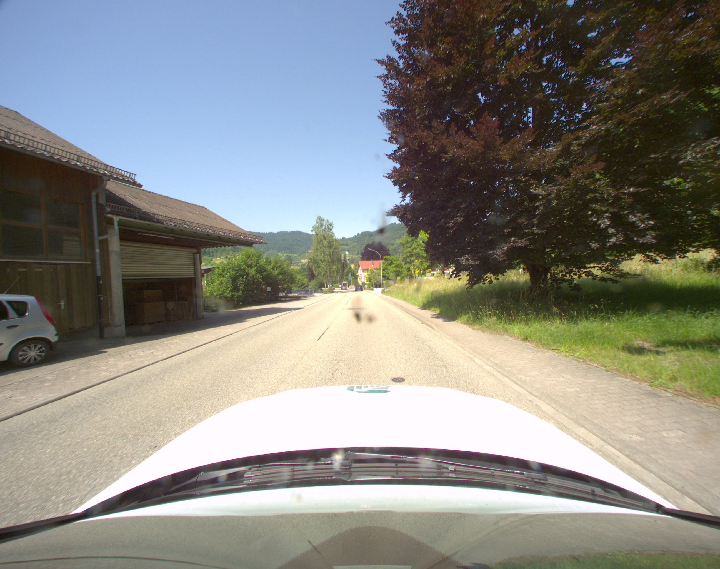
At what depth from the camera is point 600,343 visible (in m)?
5.13

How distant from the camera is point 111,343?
828 cm

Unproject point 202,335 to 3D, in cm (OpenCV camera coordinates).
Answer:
(-562, 180, 929)

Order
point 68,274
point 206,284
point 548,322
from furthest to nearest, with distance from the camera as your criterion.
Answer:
1. point 206,284
2. point 68,274
3. point 548,322

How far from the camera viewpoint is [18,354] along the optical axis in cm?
559

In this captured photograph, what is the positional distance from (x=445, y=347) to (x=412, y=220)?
7.25 m

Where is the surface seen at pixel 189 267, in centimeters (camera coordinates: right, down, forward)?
(-1154, -99, 1773)

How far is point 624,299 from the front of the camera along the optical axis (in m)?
8.11

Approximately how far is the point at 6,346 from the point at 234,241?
10873mm

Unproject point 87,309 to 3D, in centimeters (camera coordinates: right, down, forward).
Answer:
(-889, 84, 863)

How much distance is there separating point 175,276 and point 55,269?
9.28 m

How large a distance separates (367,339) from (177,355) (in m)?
4.86

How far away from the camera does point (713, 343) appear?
4.37 metres

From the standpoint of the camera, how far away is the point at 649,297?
831 cm

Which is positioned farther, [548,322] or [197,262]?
[197,262]

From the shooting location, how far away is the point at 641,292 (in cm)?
915

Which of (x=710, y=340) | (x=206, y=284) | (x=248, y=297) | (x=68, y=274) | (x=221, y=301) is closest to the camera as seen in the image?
(x=710, y=340)

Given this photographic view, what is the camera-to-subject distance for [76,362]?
603 cm

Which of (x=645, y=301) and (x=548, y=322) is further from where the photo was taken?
(x=645, y=301)

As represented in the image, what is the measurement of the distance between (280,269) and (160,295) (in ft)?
50.0

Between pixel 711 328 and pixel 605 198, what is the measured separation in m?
3.05

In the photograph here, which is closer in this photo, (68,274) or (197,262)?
(68,274)

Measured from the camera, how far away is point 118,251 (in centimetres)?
972
